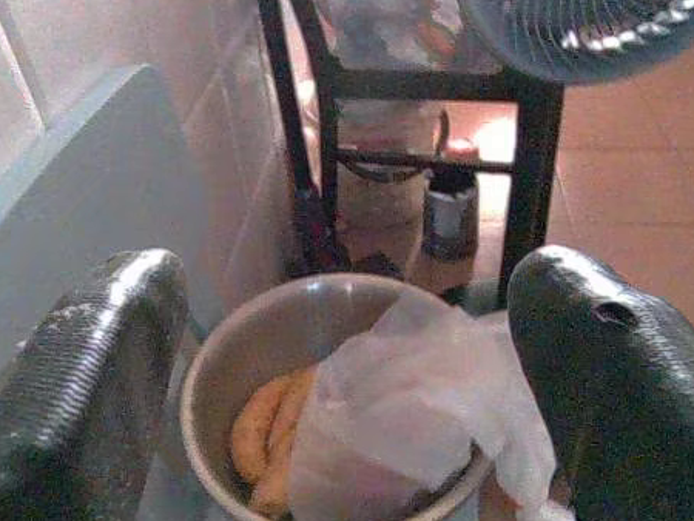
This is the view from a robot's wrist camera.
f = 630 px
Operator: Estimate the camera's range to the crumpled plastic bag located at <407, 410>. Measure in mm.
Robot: 492 mm
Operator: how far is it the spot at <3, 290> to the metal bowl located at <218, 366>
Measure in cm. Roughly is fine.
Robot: 29 cm
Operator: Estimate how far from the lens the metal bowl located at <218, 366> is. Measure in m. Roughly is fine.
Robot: 0.61 m
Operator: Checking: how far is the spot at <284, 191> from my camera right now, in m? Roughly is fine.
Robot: 1.01 m
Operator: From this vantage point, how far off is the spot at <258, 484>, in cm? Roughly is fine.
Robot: 56 cm
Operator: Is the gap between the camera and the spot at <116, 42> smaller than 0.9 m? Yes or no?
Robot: yes
